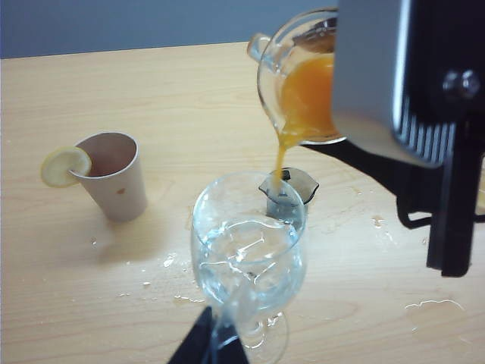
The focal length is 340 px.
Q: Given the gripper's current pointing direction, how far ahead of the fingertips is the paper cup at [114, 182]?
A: About 258 millimeters
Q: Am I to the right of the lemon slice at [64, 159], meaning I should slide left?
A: Yes
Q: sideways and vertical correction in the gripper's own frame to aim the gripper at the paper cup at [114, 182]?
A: 138 millimeters left, then 99 millimeters down
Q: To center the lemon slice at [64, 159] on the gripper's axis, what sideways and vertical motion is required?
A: 183 millimeters left, then 72 millimeters down
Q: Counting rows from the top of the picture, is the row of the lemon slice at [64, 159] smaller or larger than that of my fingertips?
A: Smaller
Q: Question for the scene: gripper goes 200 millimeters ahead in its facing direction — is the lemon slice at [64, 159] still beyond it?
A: Yes
